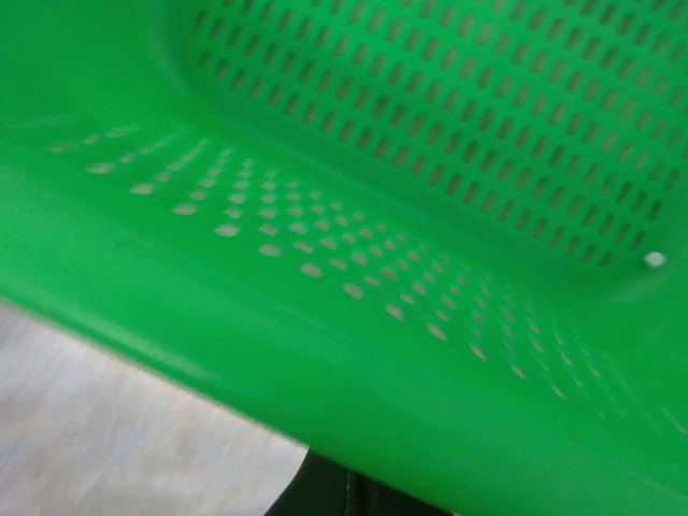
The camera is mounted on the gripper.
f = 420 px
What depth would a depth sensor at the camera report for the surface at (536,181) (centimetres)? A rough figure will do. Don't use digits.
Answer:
Fourteen centimetres
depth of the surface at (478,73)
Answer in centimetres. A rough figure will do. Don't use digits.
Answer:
Fourteen centimetres
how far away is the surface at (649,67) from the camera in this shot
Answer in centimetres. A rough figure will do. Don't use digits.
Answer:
Fourteen centimetres
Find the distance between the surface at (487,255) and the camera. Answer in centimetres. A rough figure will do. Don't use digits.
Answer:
Fourteen centimetres
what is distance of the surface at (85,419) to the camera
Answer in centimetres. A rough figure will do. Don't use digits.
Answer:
Fifteen centimetres
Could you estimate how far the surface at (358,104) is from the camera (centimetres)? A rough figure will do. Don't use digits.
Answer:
Fourteen centimetres
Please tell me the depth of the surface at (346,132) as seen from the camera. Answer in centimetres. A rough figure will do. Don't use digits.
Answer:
Fourteen centimetres
